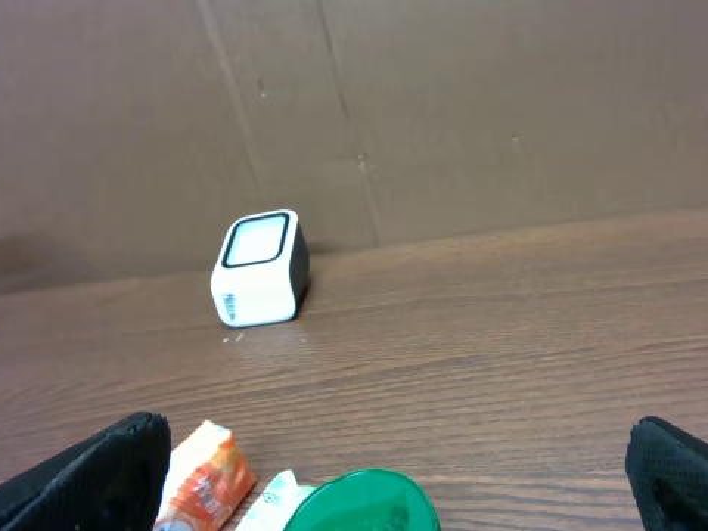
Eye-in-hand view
<question>In the gripper's own frame, what is the left/right and up/down move toward the orange packet?</question>
<answer>left by 11.7 cm; down by 16.7 cm</answer>
<question>Along the gripper's forward direction, how far do the fingertips have left to the orange packet?</question>
<answer>13.7 cm</answer>
